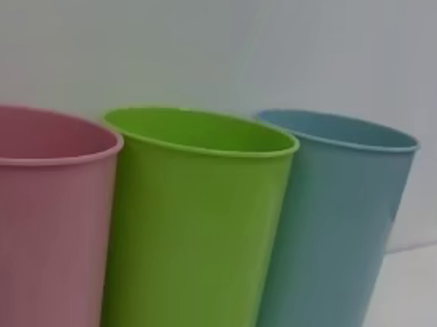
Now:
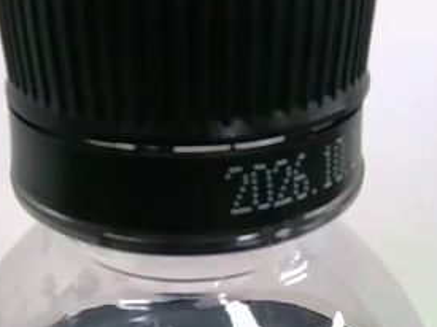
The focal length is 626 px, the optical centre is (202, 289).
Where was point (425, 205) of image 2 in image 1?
out of view
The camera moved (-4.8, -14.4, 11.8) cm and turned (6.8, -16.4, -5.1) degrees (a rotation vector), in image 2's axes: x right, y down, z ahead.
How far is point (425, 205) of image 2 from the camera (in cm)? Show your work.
Match in image 1: out of view, so can't triangulate
Depth by eye: about 41.8 cm
